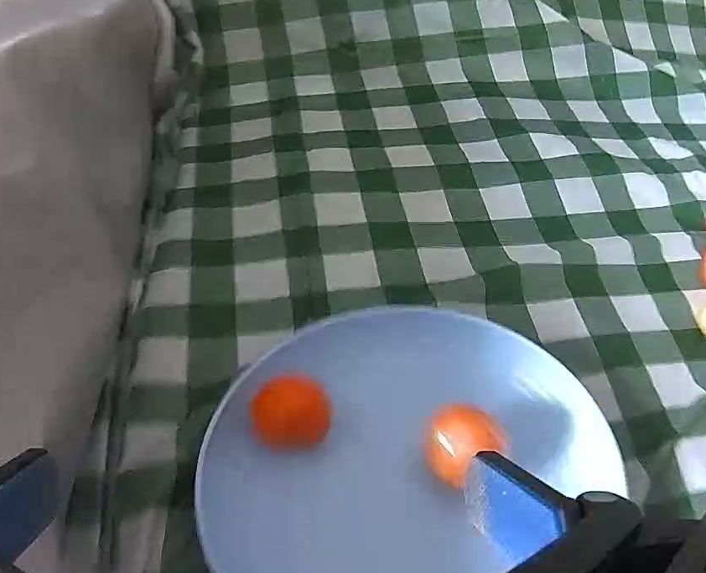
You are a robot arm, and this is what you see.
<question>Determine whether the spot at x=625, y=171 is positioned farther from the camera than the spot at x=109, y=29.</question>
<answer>yes</answer>
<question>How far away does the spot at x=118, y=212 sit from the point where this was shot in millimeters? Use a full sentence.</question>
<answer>The camera depth at the spot at x=118, y=212 is 336 mm.</answer>
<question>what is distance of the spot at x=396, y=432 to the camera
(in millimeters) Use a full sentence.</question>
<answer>The range from the camera to the spot at x=396, y=432 is 296 mm.</answer>
